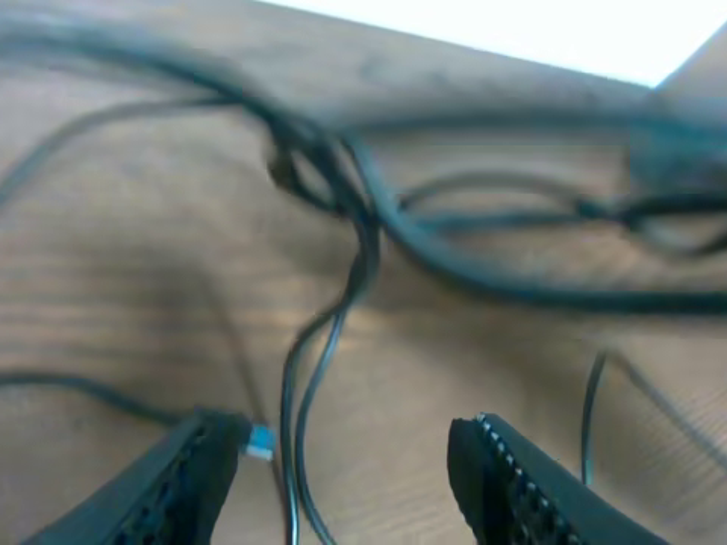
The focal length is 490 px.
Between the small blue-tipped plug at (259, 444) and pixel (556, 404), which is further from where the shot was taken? Pixel (556, 404).
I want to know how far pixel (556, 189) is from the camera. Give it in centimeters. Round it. About 49 centimeters.
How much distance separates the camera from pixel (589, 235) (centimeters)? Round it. About 47 centimeters.
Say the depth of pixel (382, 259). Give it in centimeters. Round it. About 34 centimeters.
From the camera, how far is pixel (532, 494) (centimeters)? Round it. About 7 centimeters.
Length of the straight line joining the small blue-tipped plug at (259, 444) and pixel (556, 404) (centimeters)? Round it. About 21 centimeters.
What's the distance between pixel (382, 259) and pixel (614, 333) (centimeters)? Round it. About 21 centimeters.
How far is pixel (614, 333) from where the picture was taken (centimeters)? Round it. About 41 centimeters.
